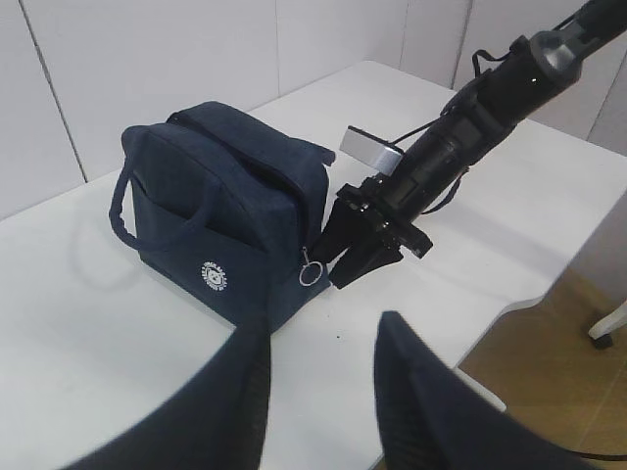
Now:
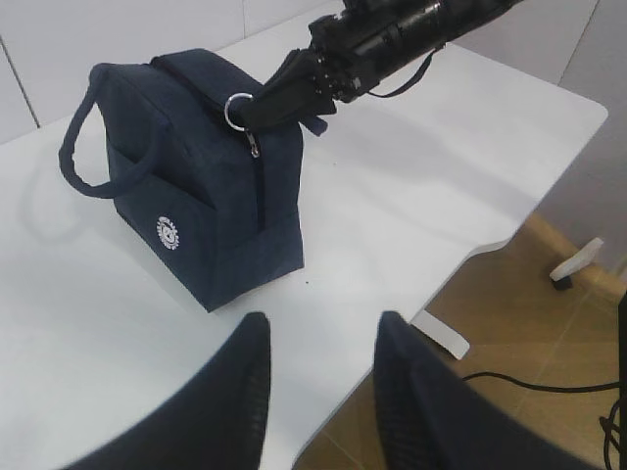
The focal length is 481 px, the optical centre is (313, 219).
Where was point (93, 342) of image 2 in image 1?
[129, 392]
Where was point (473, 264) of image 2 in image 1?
[508, 321]
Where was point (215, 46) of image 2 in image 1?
[250, 107]
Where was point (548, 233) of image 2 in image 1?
[584, 289]
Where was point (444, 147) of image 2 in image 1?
[473, 202]
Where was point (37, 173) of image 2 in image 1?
[83, 226]
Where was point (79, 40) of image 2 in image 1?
[128, 104]
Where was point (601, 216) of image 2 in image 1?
out of view
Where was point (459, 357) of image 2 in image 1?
hidden
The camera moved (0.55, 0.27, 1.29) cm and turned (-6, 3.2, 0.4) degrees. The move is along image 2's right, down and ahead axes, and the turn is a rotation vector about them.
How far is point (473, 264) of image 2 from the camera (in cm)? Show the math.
Match in image 1: (508, 321)
Lens distortion: small
With the camera's turn undone = (508, 321) rotated by (6, -3.2, -0.4) degrees = (475, 267)
Shift in y = 267 - 264 = 3 px, too small to triangulate
Estimated depth ~ 147.8 cm
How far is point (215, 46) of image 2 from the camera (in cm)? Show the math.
Match in image 1: (250, 107)
Lens distortion: small
With the camera's turn undone = (250, 107) rotated by (6, -3.2, -0.4) degrees = (219, 52)
Shift in y = 52 - 46 = 6 px, too small to triangulate
Estimated depth ~ 83.8 cm
